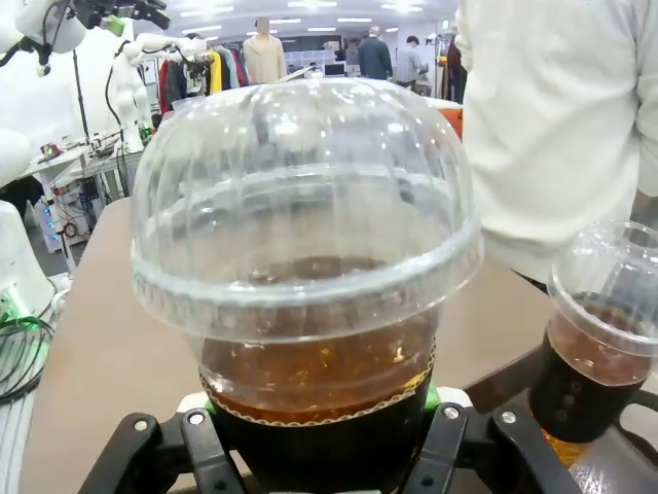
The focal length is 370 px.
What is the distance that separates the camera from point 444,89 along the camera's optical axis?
4643mm

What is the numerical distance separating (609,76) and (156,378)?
61.4 cm

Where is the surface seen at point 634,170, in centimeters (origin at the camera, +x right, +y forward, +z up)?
(42.8, 38.5, 12.2)

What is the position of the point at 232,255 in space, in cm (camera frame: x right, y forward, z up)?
(-2.0, 7.7, 0.0)

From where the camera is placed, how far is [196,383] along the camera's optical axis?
31.8cm

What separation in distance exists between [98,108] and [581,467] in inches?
113.89

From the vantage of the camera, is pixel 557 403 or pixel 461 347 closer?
pixel 557 403

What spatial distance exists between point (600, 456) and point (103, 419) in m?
0.428

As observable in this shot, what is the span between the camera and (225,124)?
0.077 m

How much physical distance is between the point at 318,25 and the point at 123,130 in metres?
4.441

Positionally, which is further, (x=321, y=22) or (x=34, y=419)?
(x=321, y=22)

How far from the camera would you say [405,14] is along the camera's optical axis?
5281mm

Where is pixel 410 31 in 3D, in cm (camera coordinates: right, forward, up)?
(138.2, 543.2, 384.5)

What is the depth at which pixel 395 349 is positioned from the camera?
8.5 cm

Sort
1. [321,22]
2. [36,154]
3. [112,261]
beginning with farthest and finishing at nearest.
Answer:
[321,22] > [36,154] > [112,261]

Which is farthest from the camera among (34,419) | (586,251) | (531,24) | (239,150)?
(531,24)

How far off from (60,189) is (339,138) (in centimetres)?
289.0

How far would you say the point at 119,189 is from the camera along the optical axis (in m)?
2.207

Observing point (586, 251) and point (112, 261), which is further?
point (112, 261)

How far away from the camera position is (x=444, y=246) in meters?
0.079

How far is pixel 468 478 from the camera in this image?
0.219m

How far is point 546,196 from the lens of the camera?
0.442 m
